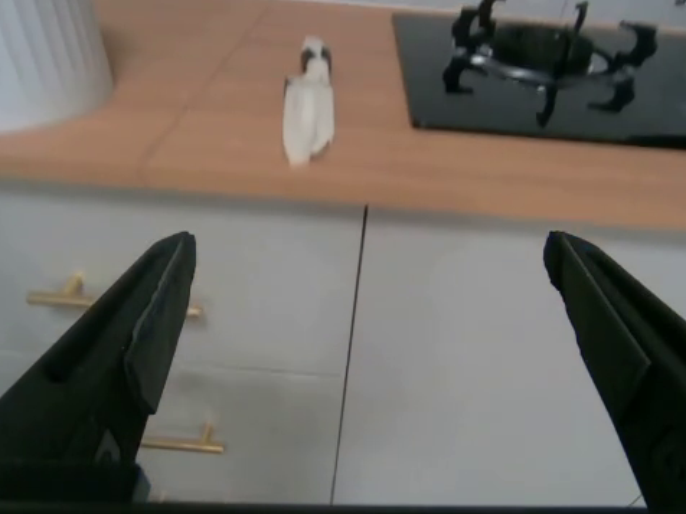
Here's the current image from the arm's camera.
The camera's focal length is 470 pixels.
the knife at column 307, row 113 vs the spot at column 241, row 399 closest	knife at column 307, row 113
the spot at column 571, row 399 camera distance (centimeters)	57
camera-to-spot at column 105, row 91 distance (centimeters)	39
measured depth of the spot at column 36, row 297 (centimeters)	43
